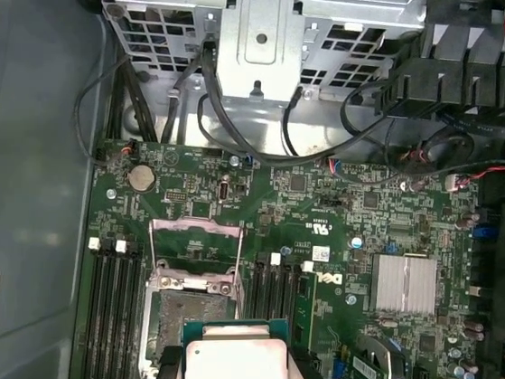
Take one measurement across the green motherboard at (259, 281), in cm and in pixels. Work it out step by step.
True size ≈ 30.0 cm
Edges: (82, 264), (468, 302)
Size in the image = sqrt((468 - 82)^2 + (302 - 264)^2) = 388 px
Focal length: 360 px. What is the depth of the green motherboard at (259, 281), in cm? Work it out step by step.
Depth = focal length * true size / size in the image = 360 * 30.0 / 388 = 27.8 cm
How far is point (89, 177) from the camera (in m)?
0.282
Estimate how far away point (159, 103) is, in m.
0.306
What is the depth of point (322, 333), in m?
0.275
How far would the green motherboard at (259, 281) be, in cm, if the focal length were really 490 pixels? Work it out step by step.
Depth = focal length * true size / size in the image = 490 * 30.0 / 388 = 37.9 cm
